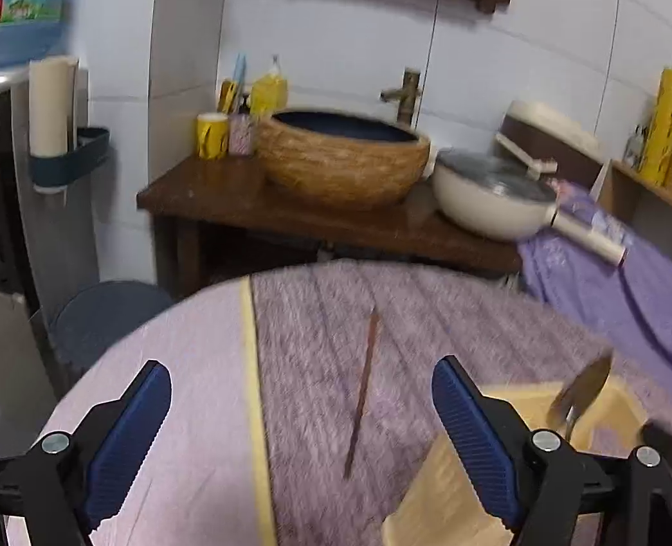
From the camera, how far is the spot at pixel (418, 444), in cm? Around 33.9 cm
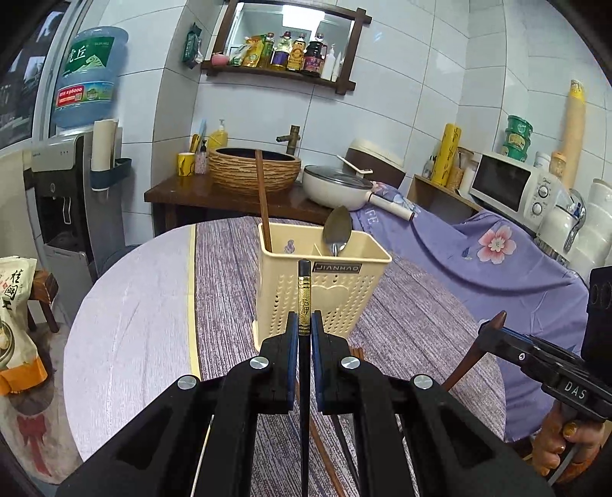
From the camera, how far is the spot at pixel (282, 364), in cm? Around 8.4 cm
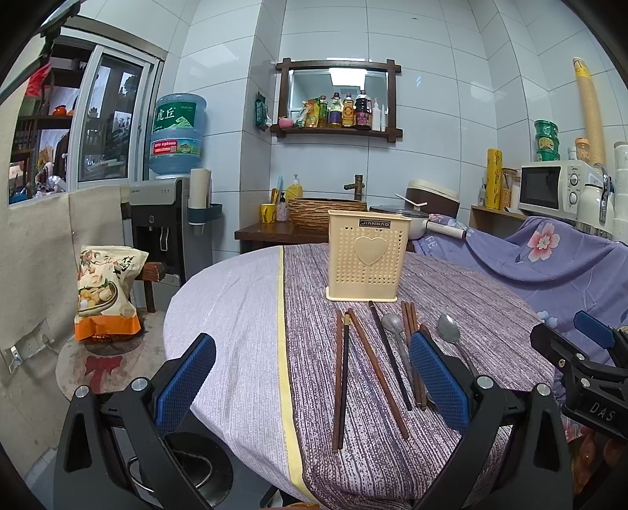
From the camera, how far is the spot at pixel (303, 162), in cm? Around 136.0 cm
